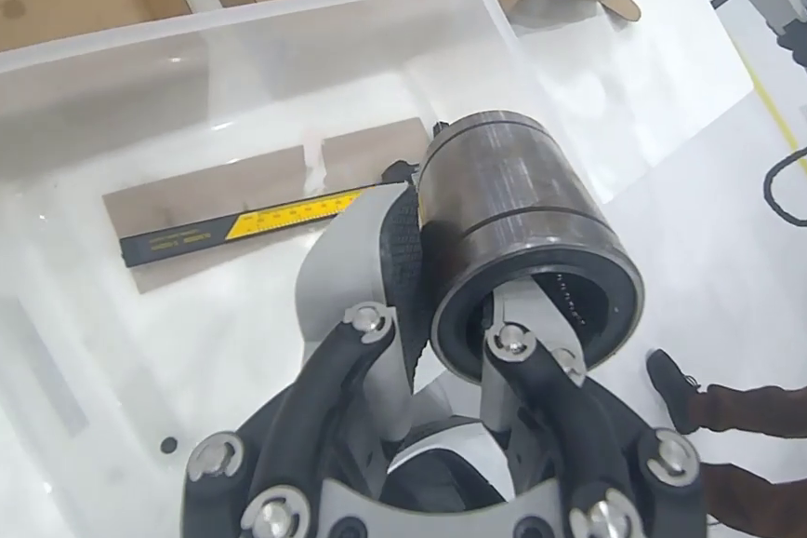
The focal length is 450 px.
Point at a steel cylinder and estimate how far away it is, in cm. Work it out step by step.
Pixel: (520, 196)
Opposite edges: (423, 255), (611, 228)
Size in pixels = sqrt((611 - 423)^2 + (255 - 228)^2) = 190 px
True size: about 5.0 cm
Distance = focal length * true size / size in pixels = 450 * 5.0 / 190 = 11.8 cm
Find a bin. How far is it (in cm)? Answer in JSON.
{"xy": [131, 39], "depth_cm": 17.8}
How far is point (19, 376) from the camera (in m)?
0.143
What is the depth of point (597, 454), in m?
0.070
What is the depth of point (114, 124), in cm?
22.5
